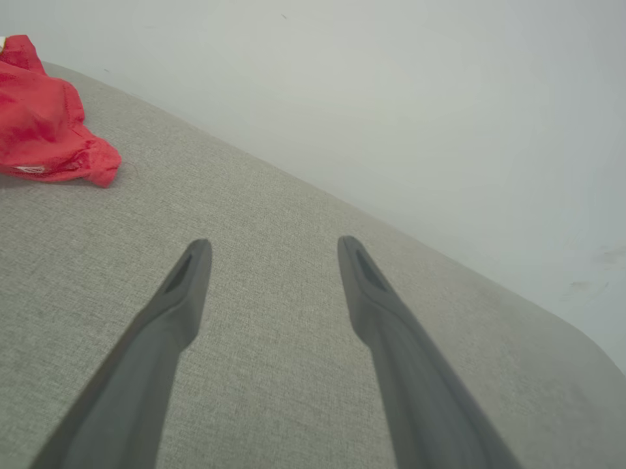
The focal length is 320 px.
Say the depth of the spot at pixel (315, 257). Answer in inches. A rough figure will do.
13 in
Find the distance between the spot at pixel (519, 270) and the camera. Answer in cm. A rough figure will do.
77 cm
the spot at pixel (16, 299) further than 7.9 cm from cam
yes
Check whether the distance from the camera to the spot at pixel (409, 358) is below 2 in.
no
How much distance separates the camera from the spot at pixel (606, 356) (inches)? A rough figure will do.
24 in
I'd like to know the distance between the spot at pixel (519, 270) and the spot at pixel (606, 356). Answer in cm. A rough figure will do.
23 cm
